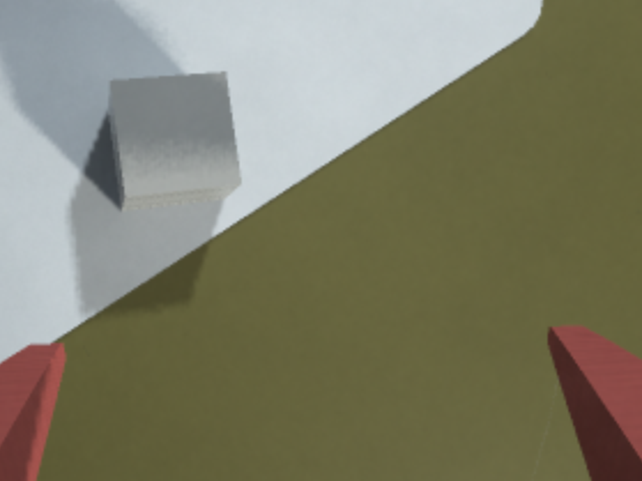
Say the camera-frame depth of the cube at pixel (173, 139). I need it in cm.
approx. 22.1 centimetres

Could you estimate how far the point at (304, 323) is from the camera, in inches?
approx. 10.2 inches

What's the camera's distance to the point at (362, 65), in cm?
approx. 27.1 centimetres

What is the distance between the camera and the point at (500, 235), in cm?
approx. 28.0 centimetres

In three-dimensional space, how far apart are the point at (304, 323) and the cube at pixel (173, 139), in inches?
approx. 2.9 inches

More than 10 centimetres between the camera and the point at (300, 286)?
yes

